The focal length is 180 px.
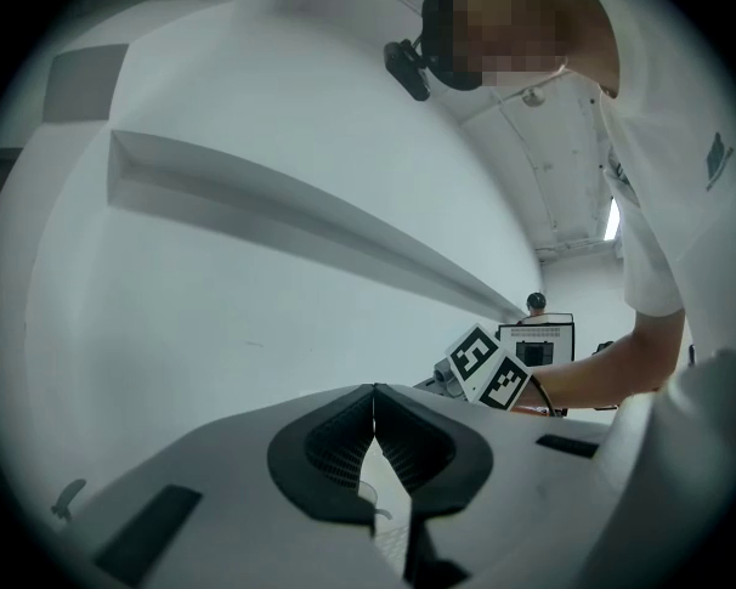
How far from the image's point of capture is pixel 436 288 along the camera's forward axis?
3.165 feet

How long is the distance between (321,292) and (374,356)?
0.33 metres

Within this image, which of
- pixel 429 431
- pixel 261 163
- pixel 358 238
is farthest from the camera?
pixel 358 238

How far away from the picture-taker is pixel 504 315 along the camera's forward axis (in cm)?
164.5

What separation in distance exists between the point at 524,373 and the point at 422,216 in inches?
27.25

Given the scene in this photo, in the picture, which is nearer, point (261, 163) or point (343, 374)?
point (261, 163)

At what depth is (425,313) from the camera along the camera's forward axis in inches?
35.39

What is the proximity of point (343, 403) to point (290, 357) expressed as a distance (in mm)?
533

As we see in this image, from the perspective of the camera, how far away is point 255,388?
0.47m

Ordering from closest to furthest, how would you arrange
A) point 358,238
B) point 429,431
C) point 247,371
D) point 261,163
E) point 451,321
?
point 429,431 < point 261,163 < point 247,371 < point 358,238 < point 451,321

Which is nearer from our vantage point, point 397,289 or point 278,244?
point 278,244

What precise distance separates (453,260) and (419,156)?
0.56m

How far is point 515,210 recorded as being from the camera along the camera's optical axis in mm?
2079

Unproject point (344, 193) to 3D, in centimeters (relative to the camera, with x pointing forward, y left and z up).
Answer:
(50.2, 7.2, 30.0)

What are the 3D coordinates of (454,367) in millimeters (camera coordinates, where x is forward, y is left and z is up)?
(200, -104, -89)

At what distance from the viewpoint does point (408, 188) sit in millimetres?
678

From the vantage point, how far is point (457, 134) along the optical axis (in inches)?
45.73

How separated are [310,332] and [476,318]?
3.914ft

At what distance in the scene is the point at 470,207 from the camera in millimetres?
1026

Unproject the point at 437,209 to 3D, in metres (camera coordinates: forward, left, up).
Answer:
(0.784, -0.328, 0.404)

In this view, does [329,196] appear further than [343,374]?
No

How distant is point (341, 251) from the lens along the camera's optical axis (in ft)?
2.16

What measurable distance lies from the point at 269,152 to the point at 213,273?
0.36 metres
